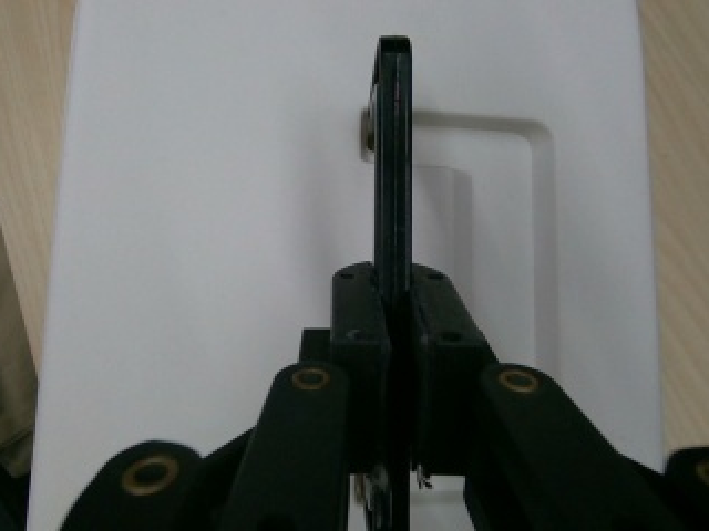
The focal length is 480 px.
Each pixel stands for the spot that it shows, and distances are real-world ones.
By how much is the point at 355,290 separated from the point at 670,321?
26.7 cm

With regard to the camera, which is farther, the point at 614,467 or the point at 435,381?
the point at 435,381

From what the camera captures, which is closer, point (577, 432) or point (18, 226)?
point (577, 432)

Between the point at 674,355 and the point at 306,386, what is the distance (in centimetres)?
28.7

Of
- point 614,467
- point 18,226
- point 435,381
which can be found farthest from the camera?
point 18,226

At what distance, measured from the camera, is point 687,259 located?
0.962 ft

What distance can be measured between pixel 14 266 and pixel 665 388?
0.376 metres

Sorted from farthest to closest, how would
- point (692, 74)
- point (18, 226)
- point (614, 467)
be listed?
1. point (692, 74)
2. point (18, 226)
3. point (614, 467)

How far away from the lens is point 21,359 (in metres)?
0.338

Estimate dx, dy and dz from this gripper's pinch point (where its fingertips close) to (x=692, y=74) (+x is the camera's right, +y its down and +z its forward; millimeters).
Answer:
(215, -131, 206)

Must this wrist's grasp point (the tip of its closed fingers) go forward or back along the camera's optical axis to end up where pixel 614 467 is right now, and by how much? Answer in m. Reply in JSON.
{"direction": "back", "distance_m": 0.059}

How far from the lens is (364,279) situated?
0.099 metres

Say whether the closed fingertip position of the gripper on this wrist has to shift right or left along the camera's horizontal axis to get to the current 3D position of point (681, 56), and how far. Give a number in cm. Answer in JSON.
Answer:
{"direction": "right", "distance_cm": 20.9}

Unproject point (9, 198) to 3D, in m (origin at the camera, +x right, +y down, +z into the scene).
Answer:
(-0.202, -0.040, 0.273)

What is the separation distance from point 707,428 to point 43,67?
447 millimetres

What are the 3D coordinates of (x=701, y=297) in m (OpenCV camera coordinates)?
(0.204, 0.019, 0.289)

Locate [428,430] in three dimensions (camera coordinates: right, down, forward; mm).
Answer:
(12, 26, 76)

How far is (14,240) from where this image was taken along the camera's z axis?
0.269 metres

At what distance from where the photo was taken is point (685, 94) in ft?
1.035

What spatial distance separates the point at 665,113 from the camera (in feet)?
1.022

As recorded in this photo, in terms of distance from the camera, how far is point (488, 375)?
72mm

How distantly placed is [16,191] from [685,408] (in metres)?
0.405

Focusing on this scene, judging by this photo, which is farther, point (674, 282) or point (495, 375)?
point (674, 282)

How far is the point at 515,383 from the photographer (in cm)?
7.1

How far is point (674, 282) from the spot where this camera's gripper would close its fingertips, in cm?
25.5

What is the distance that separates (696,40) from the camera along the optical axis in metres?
0.324

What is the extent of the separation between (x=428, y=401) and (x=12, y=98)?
329 mm
